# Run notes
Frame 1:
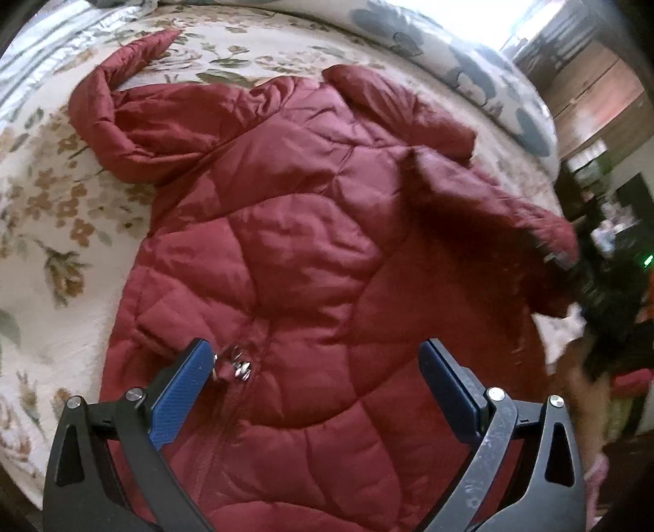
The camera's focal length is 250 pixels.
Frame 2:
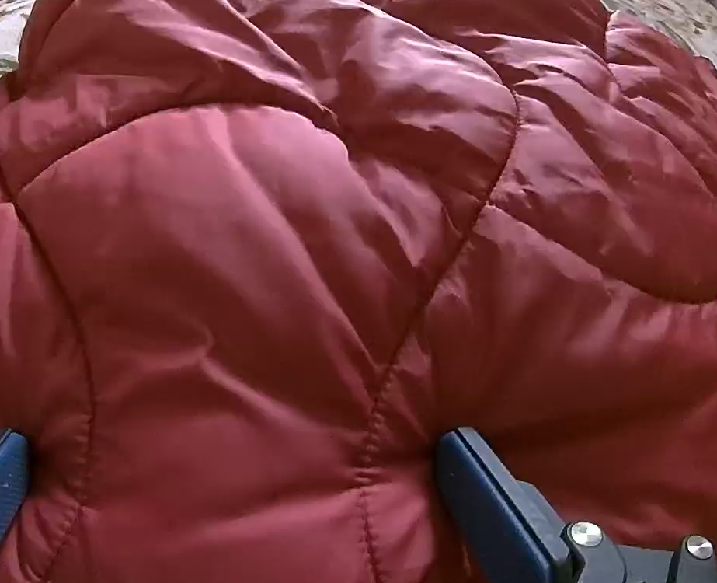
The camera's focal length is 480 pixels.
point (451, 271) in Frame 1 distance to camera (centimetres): 20
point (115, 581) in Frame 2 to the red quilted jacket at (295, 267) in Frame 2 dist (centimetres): 8
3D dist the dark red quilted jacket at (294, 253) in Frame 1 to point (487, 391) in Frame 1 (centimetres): 13
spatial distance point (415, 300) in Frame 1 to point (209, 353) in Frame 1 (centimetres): 15
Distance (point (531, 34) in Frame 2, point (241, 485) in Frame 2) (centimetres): 21
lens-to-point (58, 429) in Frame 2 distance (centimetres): 9
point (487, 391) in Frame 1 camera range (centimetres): 6
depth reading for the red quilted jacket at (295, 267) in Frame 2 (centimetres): 11
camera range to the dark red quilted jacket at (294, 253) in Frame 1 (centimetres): 16
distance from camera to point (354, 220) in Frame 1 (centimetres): 19
